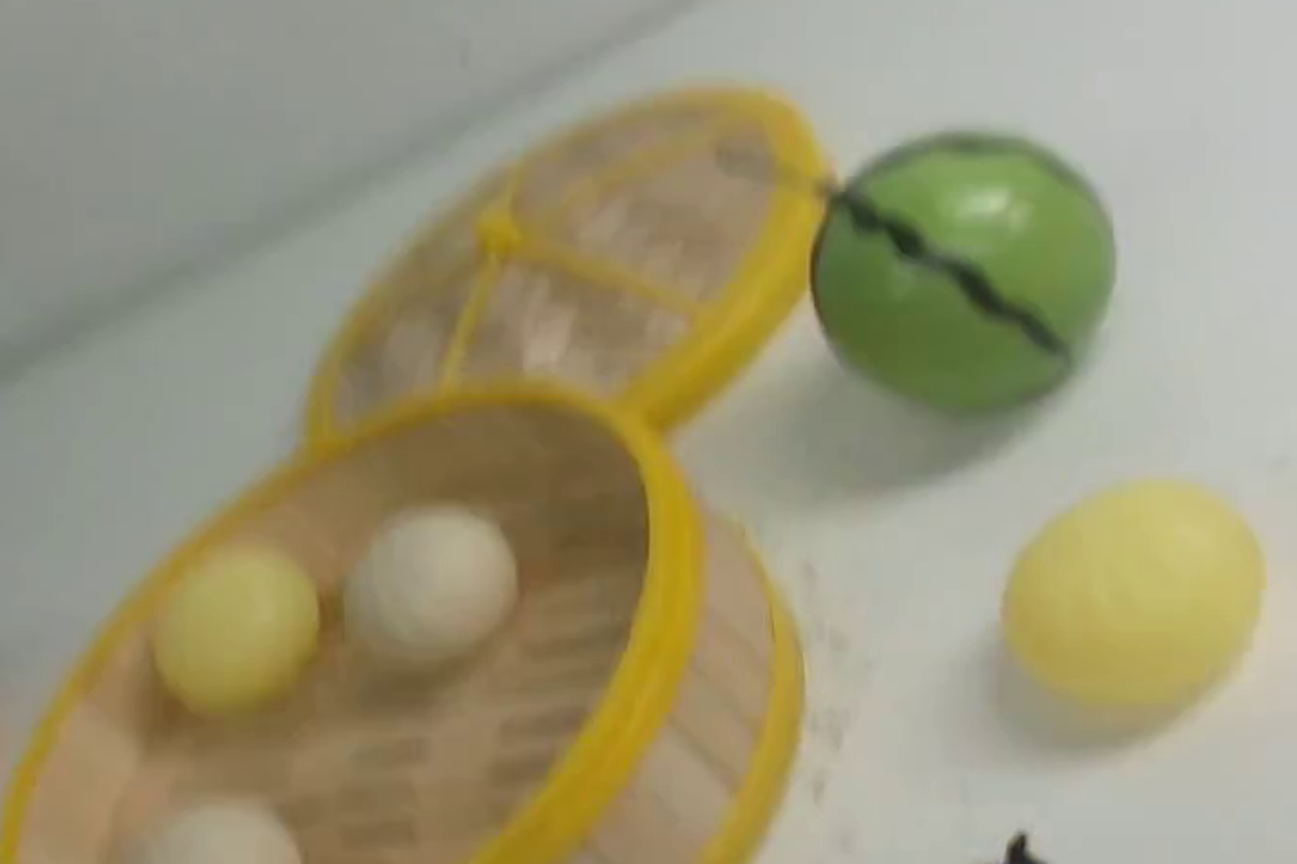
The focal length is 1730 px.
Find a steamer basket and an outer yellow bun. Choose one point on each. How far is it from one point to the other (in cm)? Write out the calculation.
Steamer basket: at (652, 709), depth ≈ 37.3 cm
Outer yellow bun: at (1129, 613), depth ≈ 34.4 cm
Difference across the image ≈ 9.4 cm
Depth difference = 37.3 − 34.4 = 2.9 cm
Straight-line distance = √(difference across the image² + depth difference²) = √(9.4² + 2.9²) = 9.8 cm
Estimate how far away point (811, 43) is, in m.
0.636
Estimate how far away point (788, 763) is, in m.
0.417
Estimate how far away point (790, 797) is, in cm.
41.4
